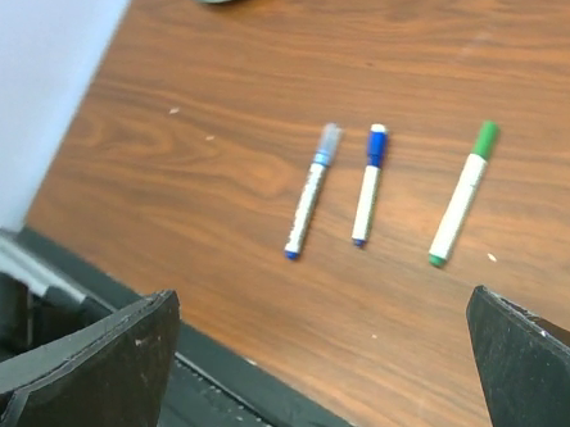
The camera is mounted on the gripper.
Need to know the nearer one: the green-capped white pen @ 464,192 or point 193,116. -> the green-capped white pen @ 464,192
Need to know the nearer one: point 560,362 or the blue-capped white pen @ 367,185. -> point 560,362
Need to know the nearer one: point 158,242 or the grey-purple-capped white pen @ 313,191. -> the grey-purple-capped white pen @ 313,191
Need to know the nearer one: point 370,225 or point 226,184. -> point 370,225
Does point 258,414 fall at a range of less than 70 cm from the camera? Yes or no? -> yes
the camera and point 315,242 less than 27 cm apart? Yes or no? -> no
